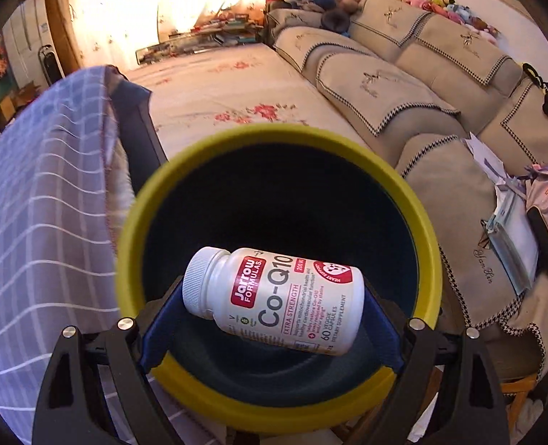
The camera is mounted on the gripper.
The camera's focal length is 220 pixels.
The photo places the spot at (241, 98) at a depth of 1048mm.
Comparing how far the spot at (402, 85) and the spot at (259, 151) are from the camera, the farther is the spot at (402, 85).
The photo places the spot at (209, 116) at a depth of 951mm.
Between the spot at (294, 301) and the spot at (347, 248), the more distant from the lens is the spot at (347, 248).
